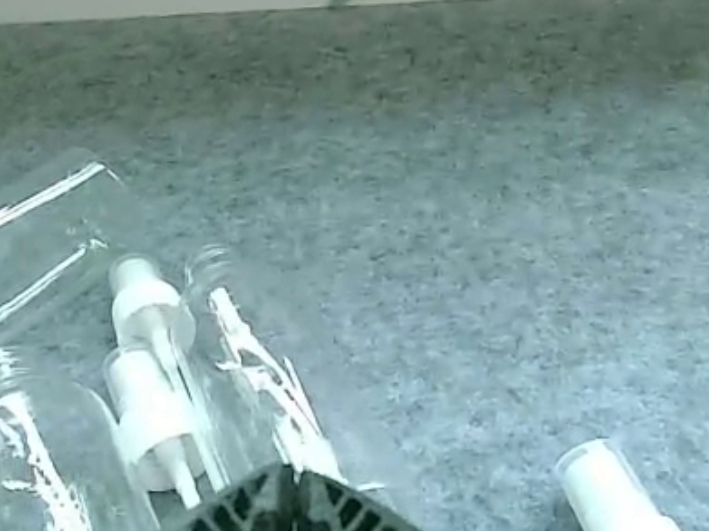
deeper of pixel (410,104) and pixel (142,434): pixel (410,104)
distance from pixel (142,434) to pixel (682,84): 274 mm
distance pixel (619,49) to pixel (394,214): 153 mm
